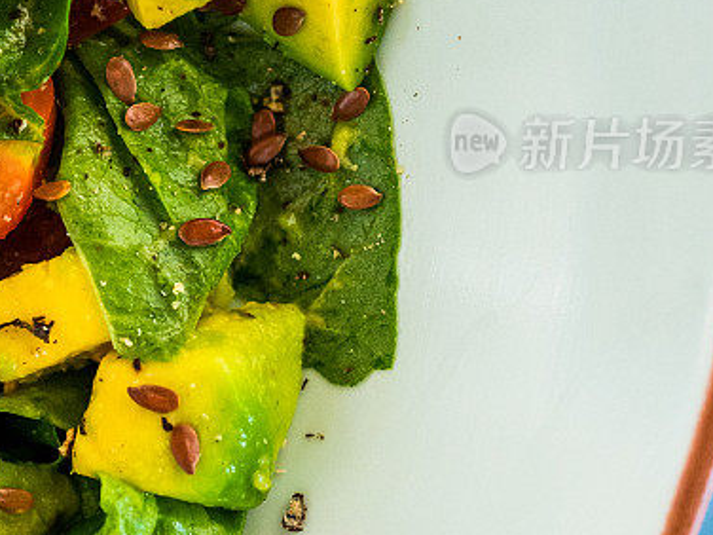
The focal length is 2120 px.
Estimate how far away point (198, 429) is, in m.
0.201
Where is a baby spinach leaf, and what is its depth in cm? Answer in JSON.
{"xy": [311, 213], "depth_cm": 21.4}
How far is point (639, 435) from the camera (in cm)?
19.9
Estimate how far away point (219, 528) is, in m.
0.210
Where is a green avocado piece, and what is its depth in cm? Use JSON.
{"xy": [207, 403], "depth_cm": 20.1}
